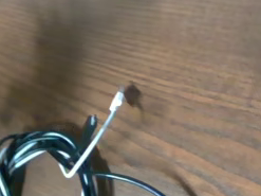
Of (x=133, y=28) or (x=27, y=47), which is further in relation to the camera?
(x=27, y=47)

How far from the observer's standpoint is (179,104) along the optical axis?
1.039 feet

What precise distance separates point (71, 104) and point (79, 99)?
11 mm

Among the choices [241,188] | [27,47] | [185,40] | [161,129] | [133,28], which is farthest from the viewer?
[27,47]

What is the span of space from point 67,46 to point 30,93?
0.07 metres

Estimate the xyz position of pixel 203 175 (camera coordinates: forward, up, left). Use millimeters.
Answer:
(287, -65, -61)

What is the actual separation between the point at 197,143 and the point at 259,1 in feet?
0.47

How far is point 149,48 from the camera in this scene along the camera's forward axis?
13.71 inches

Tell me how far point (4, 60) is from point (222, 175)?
0.932ft

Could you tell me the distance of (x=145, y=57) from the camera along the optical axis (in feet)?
1.14

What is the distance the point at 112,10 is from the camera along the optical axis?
0.38 metres

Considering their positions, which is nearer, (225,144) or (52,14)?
(225,144)

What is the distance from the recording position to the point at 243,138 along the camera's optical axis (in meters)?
0.29

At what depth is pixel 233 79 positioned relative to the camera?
30.7 centimetres

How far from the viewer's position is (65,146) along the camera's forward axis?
1.061ft

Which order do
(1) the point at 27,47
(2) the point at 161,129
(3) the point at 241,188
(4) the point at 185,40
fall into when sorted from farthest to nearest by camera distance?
(1) the point at 27,47
(4) the point at 185,40
(2) the point at 161,129
(3) the point at 241,188

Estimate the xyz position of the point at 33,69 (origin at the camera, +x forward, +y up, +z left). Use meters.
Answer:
(0.391, 0.033, 0.112)

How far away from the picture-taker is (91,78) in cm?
35.9

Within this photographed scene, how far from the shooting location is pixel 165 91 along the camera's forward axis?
0.33 meters

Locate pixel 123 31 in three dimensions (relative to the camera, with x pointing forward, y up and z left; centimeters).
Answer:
(36.6, 7.0, 0.8)

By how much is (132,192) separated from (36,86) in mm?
165

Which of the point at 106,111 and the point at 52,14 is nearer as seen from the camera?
the point at 106,111
